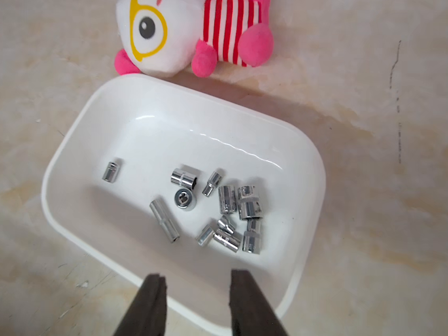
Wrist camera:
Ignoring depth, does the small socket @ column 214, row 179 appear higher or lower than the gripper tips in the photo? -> Higher.
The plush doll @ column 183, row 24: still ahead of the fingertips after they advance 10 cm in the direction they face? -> Yes.
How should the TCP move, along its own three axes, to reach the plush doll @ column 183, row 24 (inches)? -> 0.6 in to the left, 2.5 in up, 10.3 in forward.
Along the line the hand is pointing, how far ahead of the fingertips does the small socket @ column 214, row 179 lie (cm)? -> 17.8 cm.
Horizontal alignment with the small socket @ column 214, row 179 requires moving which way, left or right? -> Right.
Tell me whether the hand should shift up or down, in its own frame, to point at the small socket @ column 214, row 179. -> Down.
